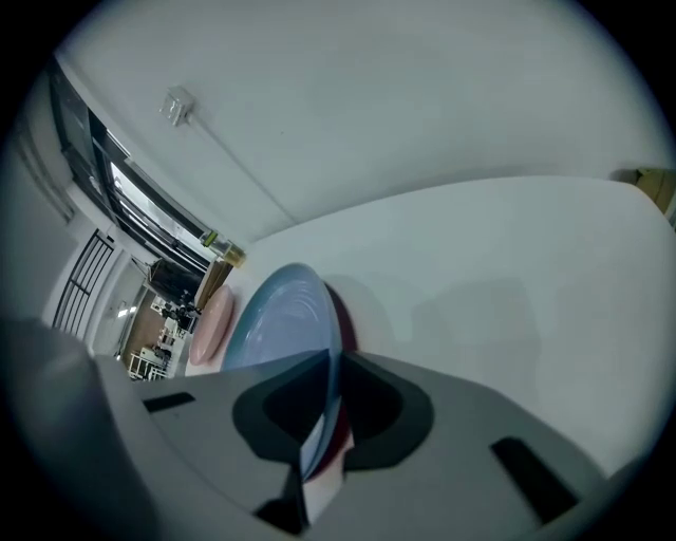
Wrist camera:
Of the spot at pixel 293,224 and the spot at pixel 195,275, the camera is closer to the spot at pixel 293,224.
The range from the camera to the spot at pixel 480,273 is 0.12 metres.
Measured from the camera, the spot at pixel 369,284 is 0.19 metres away.
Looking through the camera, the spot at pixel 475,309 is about 0.11 metres away.
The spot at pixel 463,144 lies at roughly 0.21 metres from the camera.
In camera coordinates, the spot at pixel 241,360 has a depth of 0.20 metres.
